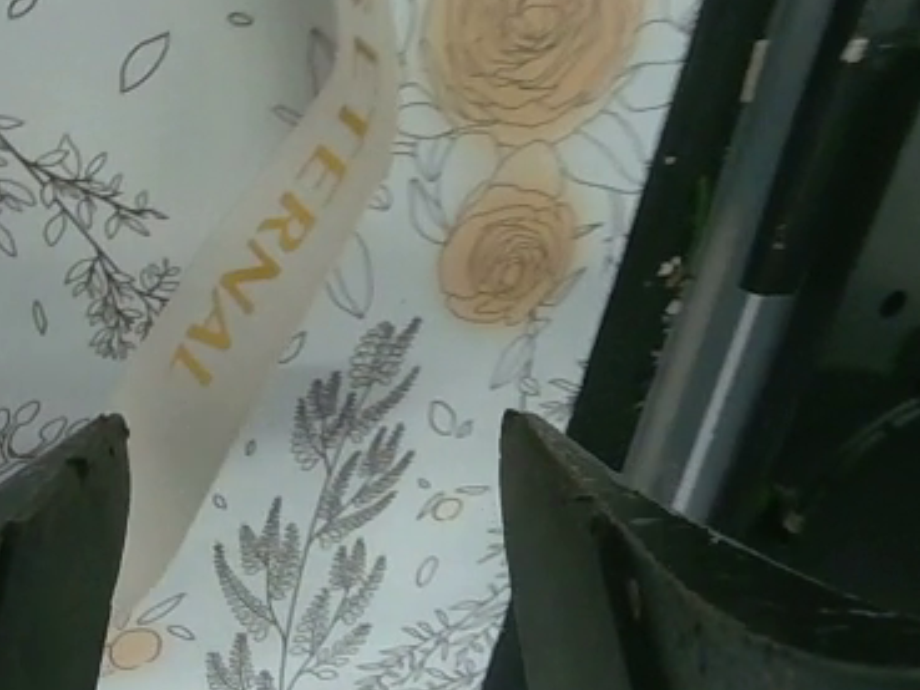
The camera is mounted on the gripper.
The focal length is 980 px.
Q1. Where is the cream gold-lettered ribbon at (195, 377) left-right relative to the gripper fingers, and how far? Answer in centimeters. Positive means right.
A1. -1.9

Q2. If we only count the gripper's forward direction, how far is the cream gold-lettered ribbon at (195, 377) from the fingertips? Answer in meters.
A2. 0.014

